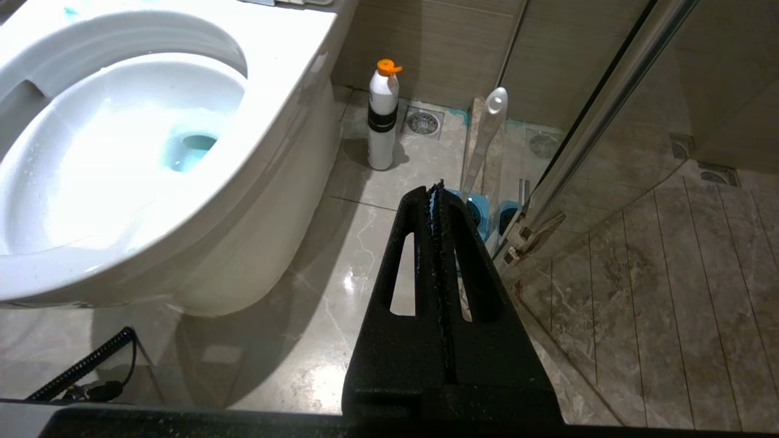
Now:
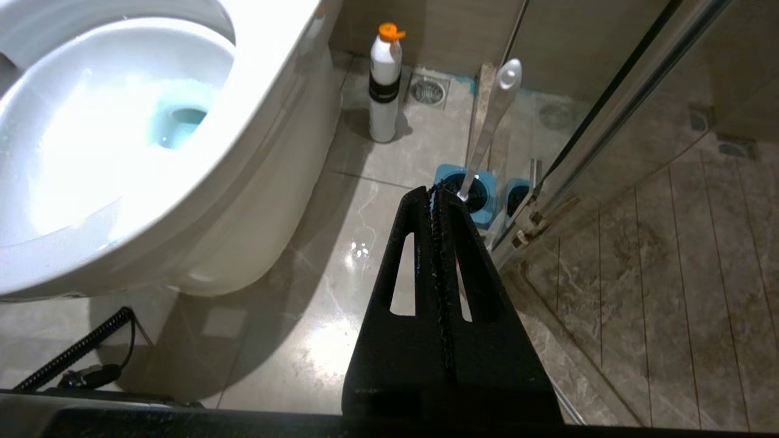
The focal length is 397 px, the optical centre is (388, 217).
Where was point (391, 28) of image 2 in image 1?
[389, 63]
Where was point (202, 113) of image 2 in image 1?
[212, 140]
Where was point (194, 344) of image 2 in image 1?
[194, 364]
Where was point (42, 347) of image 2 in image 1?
[43, 367]
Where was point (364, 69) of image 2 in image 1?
[363, 101]
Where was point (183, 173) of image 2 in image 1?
[197, 188]
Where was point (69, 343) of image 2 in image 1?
[70, 362]
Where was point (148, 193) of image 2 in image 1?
[164, 206]
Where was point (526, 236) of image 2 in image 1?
[517, 252]
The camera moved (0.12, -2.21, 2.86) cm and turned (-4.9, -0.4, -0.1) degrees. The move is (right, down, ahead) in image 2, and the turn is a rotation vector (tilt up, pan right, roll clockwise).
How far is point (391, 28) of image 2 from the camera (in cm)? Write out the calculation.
Same point in image 1: (389, 63)
Lens distortion: small
Without the rotation = (389, 63) rotated by (4.9, 0.4, 0.1) degrees = (392, 22)
Shift in y = 22 − 28 = -6 px, too small to triangulate
Estimated depth ≈ 66.0 cm
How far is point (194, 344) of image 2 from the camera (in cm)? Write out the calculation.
Same point in image 1: (194, 364)
Lens distortion: small
Without the rotation = (194, 364) rotated by (4.9, 0.4, 0.1) degrees = (202, 326)
Shift in y = 326 − 344 = -18 px
Pixels from centre = 326 − 217 = 109 px
Depth = (focal length × move down − pixels from centre × move ahead) ÷ shift = (397 × (-2.21) − 109 × 2.86) ÷ (-18) = (-877.37 − 311.74) ÷ (-18) = -1189.11 ÷ (-18) = 66.1 cm
